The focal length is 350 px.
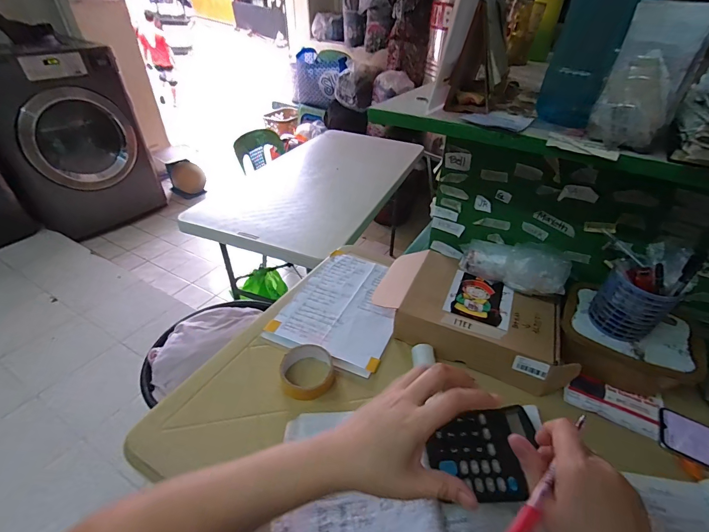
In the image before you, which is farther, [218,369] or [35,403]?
[35,403]

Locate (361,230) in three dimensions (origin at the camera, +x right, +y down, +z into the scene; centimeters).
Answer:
(3.0, -12.6, 124.0)

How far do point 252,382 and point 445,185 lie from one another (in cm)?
49.9

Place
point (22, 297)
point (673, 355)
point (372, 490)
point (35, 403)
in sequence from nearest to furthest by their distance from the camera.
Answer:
point (372, 490) → point (673, 355) → point (35, 403) → point (22, 297)

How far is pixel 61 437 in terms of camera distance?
3.975ft

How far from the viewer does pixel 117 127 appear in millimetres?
2281

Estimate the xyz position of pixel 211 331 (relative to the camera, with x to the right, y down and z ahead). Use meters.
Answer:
(-0.411, 0.192, 1.035)

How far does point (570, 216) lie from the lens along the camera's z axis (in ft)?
1.879

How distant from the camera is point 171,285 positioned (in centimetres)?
209.6

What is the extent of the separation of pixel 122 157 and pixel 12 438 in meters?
1.783

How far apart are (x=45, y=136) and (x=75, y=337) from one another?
1333mm

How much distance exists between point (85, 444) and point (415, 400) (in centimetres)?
138.1

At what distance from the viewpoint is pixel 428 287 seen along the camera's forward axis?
63.6cm

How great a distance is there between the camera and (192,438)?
1.561 feet

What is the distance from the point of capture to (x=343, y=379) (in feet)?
1.849

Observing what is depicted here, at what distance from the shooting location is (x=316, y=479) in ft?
1.016

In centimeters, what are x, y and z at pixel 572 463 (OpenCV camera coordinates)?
(18.3, 16.5, 27.4)

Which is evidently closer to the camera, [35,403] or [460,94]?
[460,94]

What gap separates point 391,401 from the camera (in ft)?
1.041

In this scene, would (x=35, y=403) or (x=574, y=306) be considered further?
(x=35, y=403)

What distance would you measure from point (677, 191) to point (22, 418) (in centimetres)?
188.6

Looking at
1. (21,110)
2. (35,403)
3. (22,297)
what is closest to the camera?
(35,403)

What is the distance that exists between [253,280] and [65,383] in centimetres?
77.5
